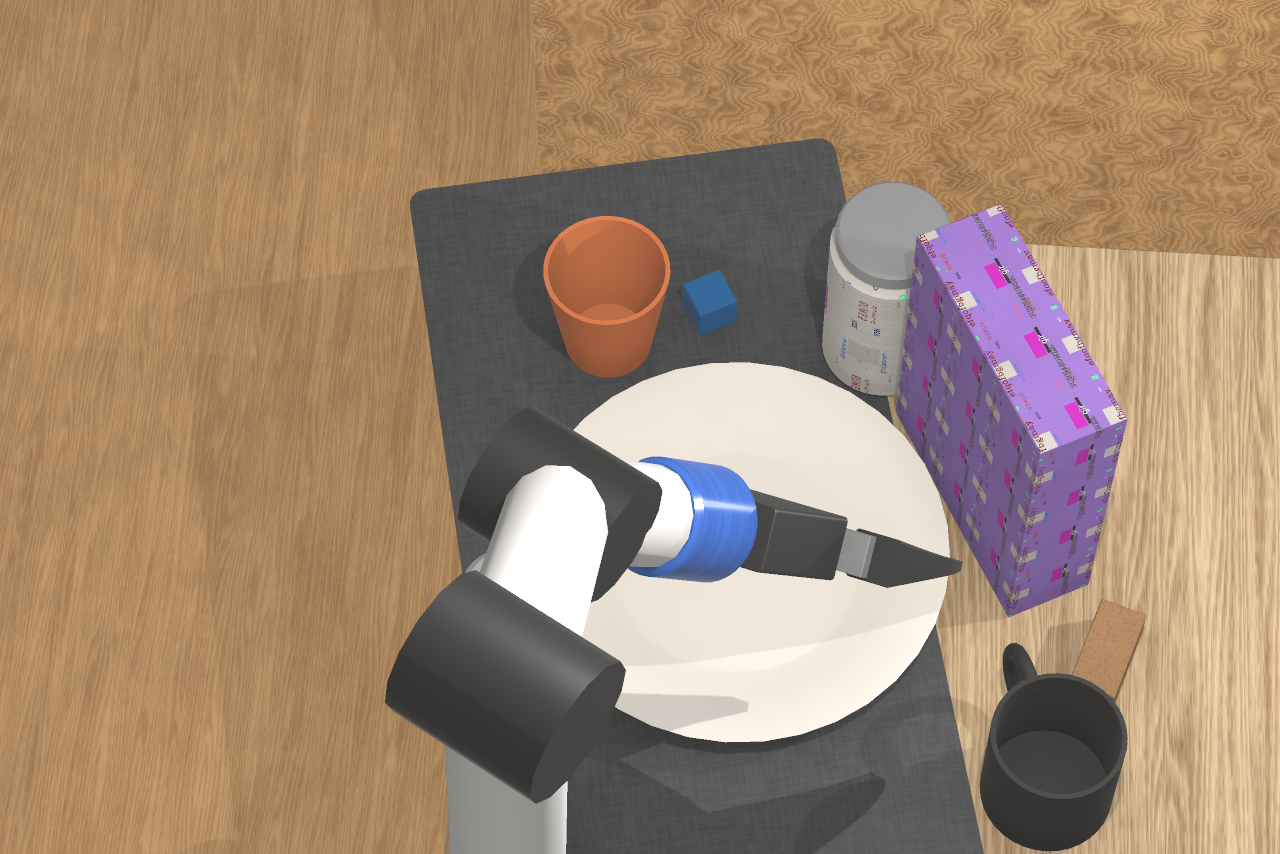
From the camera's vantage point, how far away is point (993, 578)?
7.378 ft

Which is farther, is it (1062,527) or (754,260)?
(754,260)

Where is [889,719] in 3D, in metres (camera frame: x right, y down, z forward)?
(0.152, 0.178, 2.217)

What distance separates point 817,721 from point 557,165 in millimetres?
738

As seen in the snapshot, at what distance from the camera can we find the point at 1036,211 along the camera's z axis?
2.812 metres

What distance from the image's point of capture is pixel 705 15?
261.3 cm

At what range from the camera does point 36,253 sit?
3.367 meters

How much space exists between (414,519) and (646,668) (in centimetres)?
103.2

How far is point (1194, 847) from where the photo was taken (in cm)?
217.7

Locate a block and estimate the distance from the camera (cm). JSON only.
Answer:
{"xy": [709, 302], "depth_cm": 232.8}

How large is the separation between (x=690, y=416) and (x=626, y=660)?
17.4 cm

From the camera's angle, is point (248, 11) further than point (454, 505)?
Yes

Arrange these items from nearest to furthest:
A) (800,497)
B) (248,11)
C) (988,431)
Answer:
(988,431) < (800,497) < (248,11)

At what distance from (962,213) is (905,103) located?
157mm

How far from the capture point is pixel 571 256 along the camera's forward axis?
2301mm

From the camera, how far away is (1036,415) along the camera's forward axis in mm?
2074

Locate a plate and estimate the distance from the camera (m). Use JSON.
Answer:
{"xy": [748, 622], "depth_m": 2.244}

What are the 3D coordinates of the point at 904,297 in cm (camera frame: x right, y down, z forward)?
(16.1, -7.9, 221.3)

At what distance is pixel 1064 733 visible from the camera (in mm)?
2208
